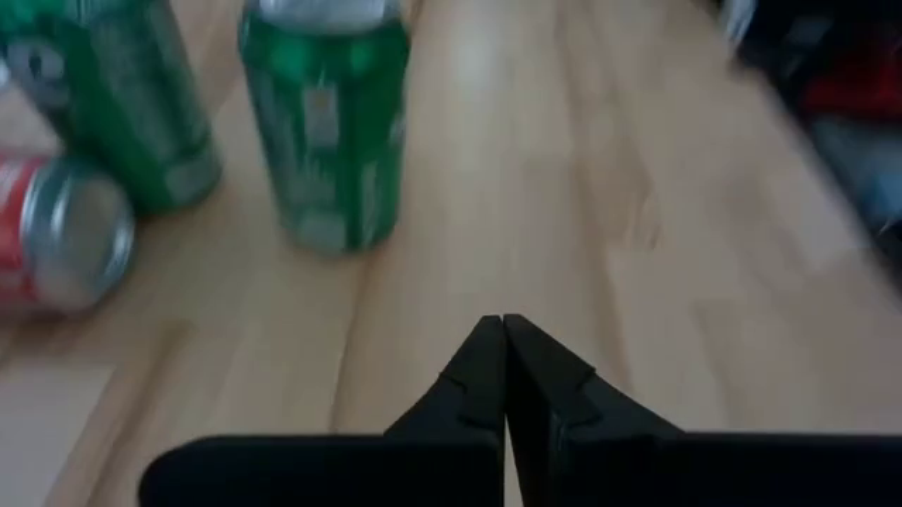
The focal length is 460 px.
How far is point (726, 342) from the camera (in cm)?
24.4
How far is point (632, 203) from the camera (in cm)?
30.2
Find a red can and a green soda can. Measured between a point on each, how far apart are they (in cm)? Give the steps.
Red can: pixel (58, 247), depth ≈ 17.5 cm
Green soda can: pixel (327, 127), depth ≈ 17.3 cm
Gap in the image plane ≈ 11.4 cm
Depth gap = 17.5 - 17.3 = 0.2 cm
Total distance = √(gap in the image plane² + depth gap²) = √(11.4² + 0.2²) = 11.4 cm
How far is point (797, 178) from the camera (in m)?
0.347
